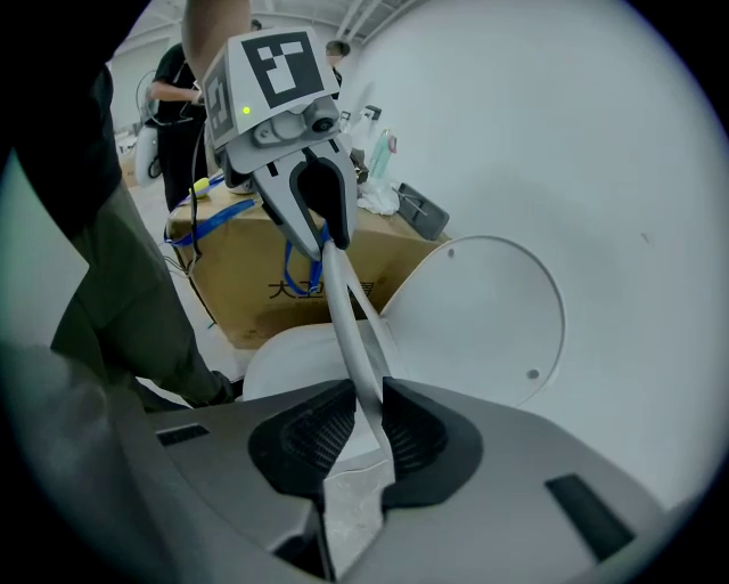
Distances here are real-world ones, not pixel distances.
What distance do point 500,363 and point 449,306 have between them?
16.4 cm

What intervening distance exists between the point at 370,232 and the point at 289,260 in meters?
0.240

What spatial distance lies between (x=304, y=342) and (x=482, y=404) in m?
0.519

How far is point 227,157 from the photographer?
8.4cm

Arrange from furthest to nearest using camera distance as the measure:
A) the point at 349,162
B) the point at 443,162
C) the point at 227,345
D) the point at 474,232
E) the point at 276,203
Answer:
the point at 227,345
the point at 443,162
the point at 474,232
the point at 349,162
the point at 276,203

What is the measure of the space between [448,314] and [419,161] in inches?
32.94

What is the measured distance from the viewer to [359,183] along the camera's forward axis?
1.784 feet

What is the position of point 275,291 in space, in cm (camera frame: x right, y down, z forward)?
(-29.0, 0.5, 52.9)

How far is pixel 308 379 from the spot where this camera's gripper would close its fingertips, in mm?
497

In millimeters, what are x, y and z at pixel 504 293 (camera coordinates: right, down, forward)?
(257, 7, 265)

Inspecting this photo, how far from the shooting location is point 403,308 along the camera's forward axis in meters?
0.523

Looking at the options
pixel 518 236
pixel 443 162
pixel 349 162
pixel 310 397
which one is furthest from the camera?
pixel 443 162

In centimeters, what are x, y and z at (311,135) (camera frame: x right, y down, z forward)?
(-4.5, -13.5, 11.7)

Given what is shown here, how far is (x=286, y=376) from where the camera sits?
0.462 metres

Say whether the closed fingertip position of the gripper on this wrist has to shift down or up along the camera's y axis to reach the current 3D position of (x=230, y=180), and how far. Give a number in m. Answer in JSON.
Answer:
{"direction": "up", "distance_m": 0.145}

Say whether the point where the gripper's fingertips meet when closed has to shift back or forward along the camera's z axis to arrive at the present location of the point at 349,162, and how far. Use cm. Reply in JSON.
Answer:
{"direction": "forward", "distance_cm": 5.4}

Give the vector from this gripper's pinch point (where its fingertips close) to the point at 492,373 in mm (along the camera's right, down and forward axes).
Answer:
(254, 107, 160)

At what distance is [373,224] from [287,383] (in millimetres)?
550

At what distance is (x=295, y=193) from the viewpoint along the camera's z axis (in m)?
0.127

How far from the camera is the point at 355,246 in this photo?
1.665 ft

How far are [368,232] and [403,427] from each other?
46.5 cm

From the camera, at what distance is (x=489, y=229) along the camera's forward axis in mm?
477

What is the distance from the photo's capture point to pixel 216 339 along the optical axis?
30.76 inches

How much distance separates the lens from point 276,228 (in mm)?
368

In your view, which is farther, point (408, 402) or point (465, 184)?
point (465, 184)

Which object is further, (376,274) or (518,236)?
(376,274)

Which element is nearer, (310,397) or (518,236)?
(310,397)
